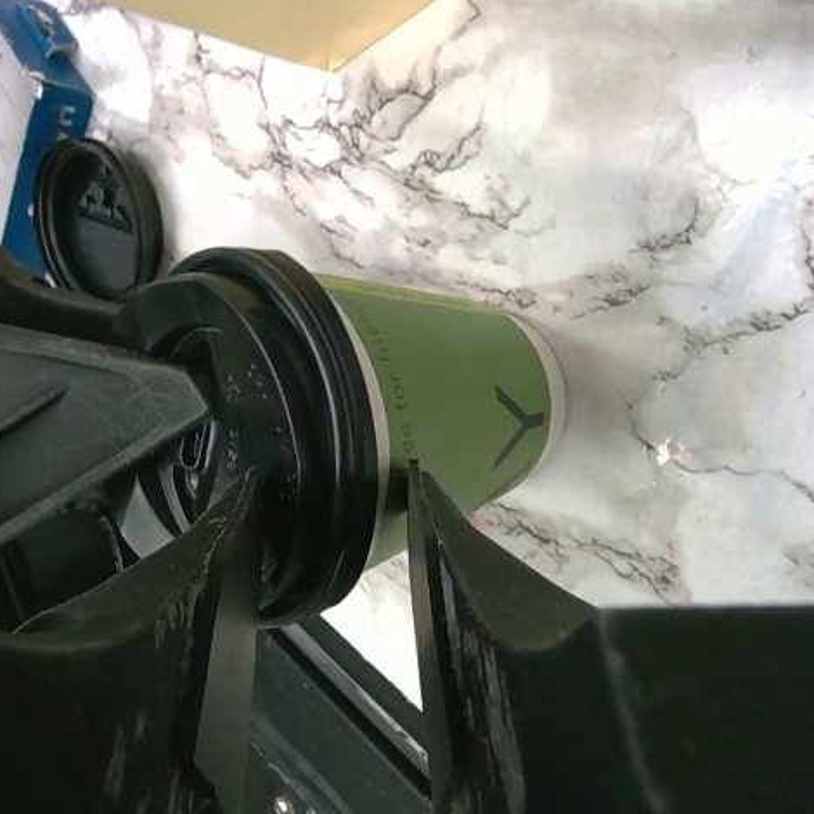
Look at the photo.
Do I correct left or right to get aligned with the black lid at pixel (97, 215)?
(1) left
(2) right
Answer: 1
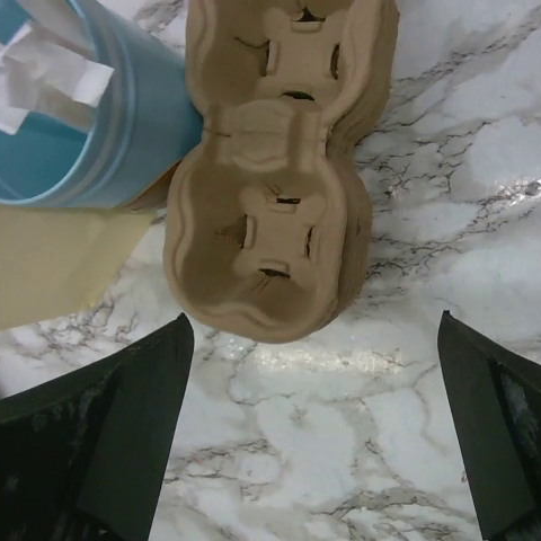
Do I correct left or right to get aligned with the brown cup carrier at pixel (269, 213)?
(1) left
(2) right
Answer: 1
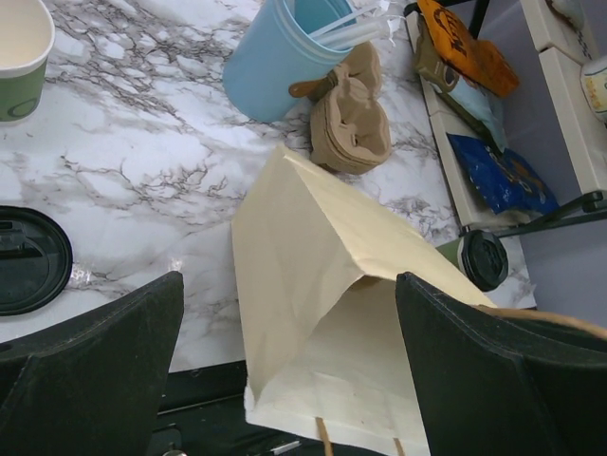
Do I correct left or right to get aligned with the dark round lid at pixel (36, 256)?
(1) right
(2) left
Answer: 2
